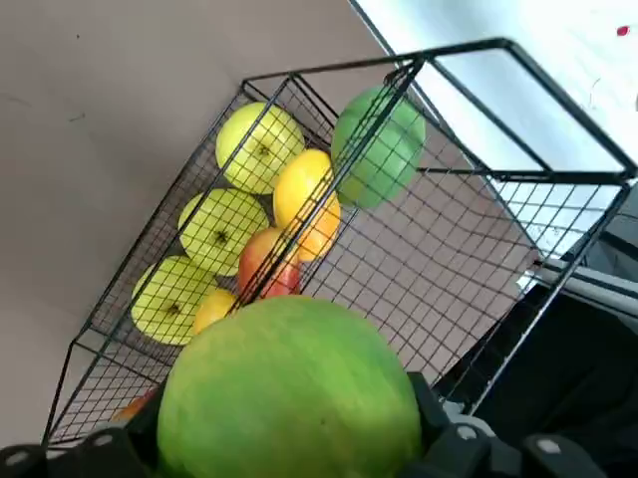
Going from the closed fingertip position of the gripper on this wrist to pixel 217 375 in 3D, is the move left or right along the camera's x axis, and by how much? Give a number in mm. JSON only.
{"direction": "left", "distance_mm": 19}

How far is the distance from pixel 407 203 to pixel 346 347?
520mm

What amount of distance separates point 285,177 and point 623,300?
1.641 ft

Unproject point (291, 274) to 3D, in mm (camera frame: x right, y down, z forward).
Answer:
(-27, 32, 368)

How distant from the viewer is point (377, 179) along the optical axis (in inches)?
12.71

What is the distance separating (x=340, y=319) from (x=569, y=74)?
0.710 meters

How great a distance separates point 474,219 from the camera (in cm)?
63.5

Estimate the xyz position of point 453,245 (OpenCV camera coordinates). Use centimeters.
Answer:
(21.9, 0.8, 63.6)

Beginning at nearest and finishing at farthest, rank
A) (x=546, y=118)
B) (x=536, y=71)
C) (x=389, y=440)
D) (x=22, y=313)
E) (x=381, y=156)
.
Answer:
(x=389, y=440)
(x=536, y=71)
(x=381, y=156)
(x=22, y=313)
(x=546, y=118)

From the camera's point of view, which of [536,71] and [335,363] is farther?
[536,71]

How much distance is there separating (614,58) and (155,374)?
893 millimetres

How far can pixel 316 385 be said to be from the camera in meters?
0.100

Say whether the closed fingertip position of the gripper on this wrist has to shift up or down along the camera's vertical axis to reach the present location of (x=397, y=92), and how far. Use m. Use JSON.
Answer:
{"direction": "up", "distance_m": 0.124}

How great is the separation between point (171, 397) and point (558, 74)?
2.424ft

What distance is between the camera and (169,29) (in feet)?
1.617

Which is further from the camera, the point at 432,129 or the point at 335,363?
the point at 432,129

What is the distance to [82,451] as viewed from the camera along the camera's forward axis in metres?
0.093

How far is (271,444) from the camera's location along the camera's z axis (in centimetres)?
9.4

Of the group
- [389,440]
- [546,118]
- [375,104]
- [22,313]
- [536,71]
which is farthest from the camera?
[546,118]

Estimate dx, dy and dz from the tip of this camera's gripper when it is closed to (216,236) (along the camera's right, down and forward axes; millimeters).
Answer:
(-115, -60, 306)

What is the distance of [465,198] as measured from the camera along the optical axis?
624mm

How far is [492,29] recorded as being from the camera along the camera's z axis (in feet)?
1.913

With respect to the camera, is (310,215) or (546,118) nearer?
(310,215)

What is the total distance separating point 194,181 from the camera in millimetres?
535

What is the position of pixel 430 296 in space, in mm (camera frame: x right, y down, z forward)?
(184, 93, 645)

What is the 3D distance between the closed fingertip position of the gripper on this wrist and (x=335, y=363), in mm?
56

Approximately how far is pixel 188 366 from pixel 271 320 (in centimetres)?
2.7
